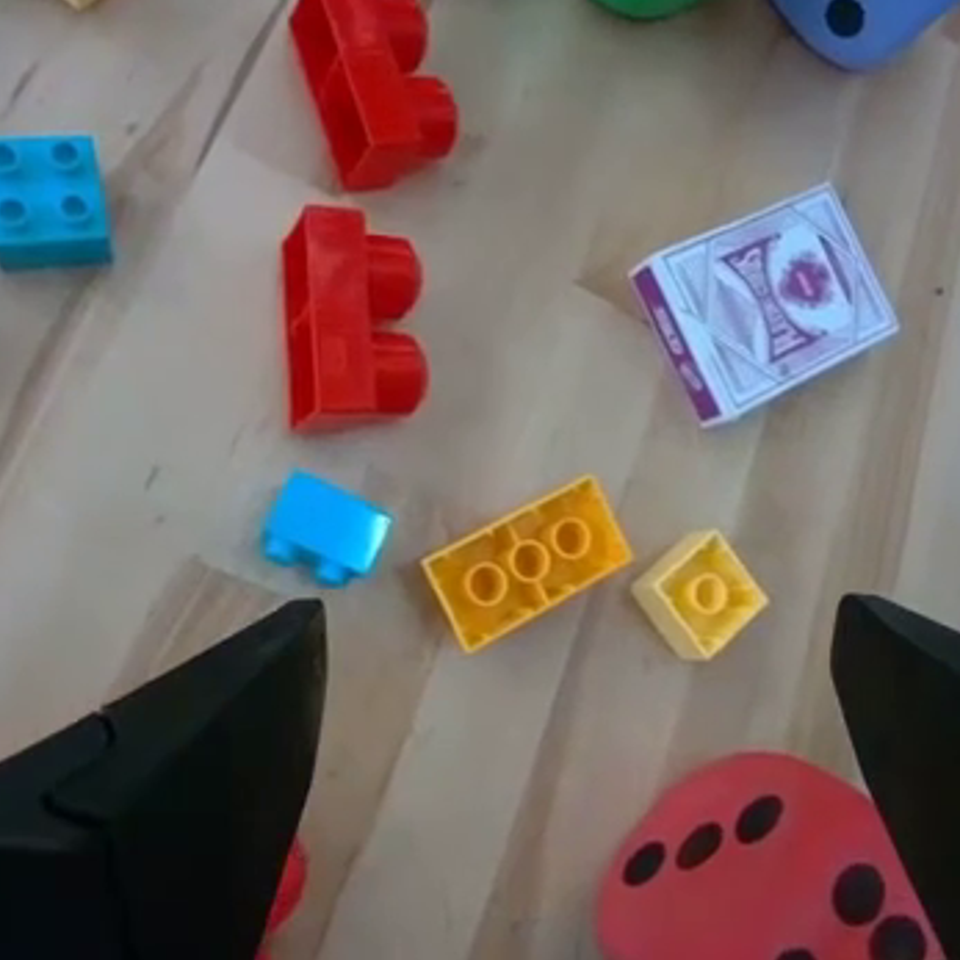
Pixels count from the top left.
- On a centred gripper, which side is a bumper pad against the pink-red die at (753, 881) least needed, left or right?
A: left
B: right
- A
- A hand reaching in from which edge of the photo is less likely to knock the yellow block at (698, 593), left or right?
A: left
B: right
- A
